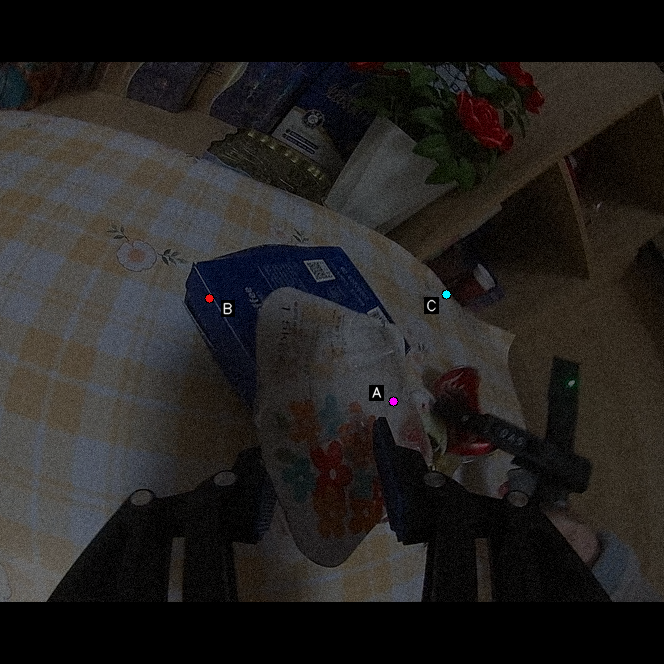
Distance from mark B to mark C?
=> They're about 19 inches apart.
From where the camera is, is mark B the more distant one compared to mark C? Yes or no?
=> no
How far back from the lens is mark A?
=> It's about 5 inches away.
